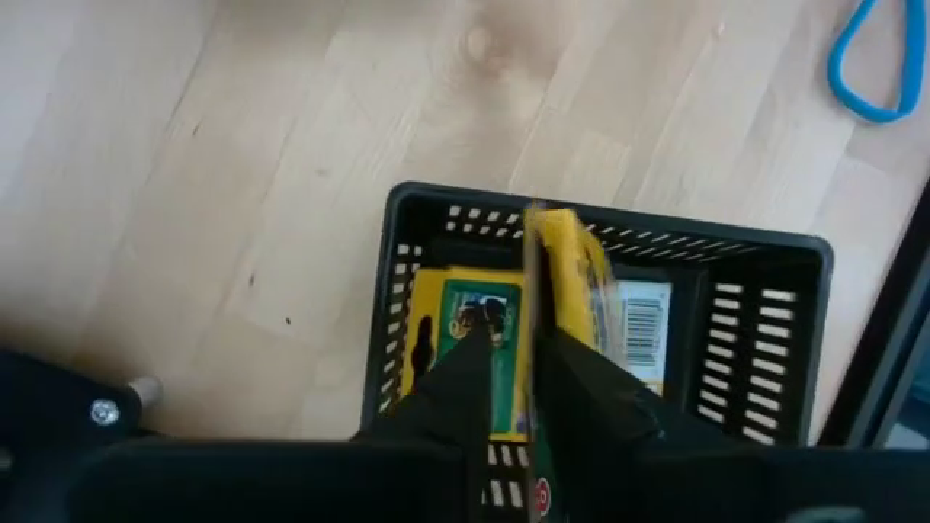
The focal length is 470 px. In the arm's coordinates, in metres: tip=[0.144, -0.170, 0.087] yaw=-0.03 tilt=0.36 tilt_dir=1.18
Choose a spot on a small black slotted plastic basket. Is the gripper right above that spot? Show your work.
Small black slotted plastic basket: pixel (747, 275)
Going straight down, the gripper lands at: (467, 311)
Gap right in the picture ≈ 0.112 m
Gap up in the picture ≈ 0.015 m
Picture right, in the arm's axes = (cos(yaw), sin(yaw)) = (cos(-0.03), sin(-0.03)) = (1.000, -0.030)
Picture up, in the arm's axes = (-sin(yaw), cos(yaw)) = (0.030, 1.000)
Move = gap right * picture right + gap up * picture up = 0.112 * (1.000, -0.030) + 0.015 * (0.030, 1.000) = (0.112, 0.012) m
New position = tip + move = (0.144, -0.170) + (0.112, 0.012) = (0.256, -0.158) m
Length of the move = sqrt(0.112^2 + 0.012^2) = 0.113 m
Lined up (within 0.02 m)? 0.113 >= 0.02, so no
